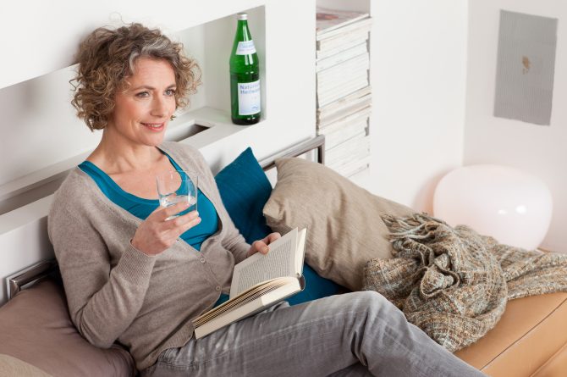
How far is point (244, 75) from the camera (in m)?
2.693
